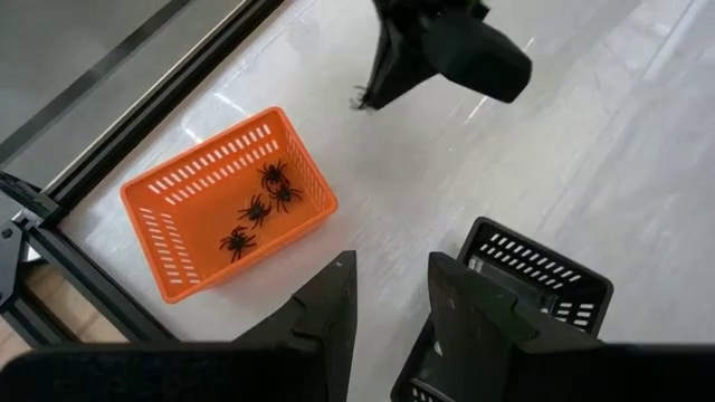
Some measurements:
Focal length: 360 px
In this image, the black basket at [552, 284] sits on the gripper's right.
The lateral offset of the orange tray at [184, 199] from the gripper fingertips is seven inches to the left.
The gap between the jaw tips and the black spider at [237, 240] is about ten inches.
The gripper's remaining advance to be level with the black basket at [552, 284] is seven inches.
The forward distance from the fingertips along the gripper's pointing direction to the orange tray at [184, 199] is nine inches.
